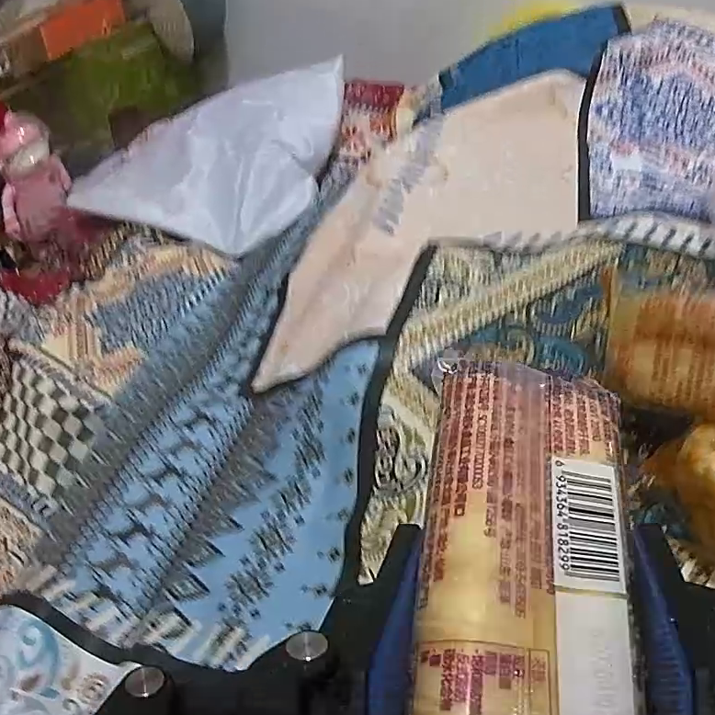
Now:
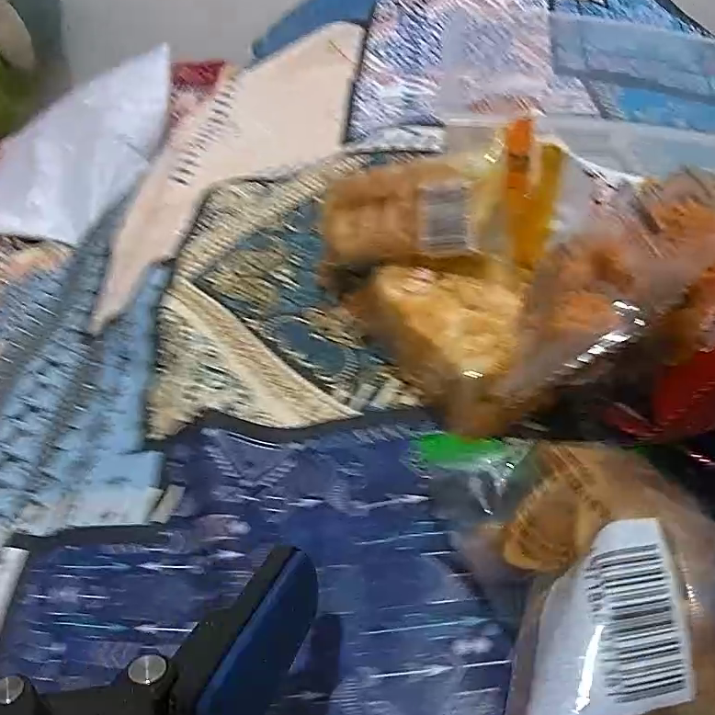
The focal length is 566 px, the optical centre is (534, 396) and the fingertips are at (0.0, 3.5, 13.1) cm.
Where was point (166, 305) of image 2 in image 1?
[386, 404]
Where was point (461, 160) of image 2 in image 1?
out of view
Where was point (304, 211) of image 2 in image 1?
[554, 306]
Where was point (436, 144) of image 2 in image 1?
[696, 246]
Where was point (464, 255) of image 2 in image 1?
out of view
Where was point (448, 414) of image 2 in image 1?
out of view
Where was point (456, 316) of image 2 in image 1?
out of view
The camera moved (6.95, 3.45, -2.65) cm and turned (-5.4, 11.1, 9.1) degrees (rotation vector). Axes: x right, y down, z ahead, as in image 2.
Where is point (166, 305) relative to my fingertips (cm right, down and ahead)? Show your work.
Same point in image 1: (386, 404)
Lens distortion: too large to triangulate
Depth: about 20.4 cm
Right of the camera: about -15.8 cm
Down from the camera: about -3.9 cm
Offset = (right, down, depth) - fingertips = (-15.8, -3.9, 20.4) - (0.0, 3.5, 13.1) = (-15.8, -7.4, 7.3) cm
Between the fingers? no
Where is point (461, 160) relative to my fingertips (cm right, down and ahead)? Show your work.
Same point in image 1: out of view, so can't triangulate
Depth: about 17.7 cm
Right of the camera: about -2.4 cm
Down from the camera: about -7.9 cm
Offset = (right, down, depth) - fingertips = (-2.4, -7.9, 17.7) - (0.0, 3.5, 13.1) = (-2.4, -11.4, 4.6) cm
Between the fingers? no
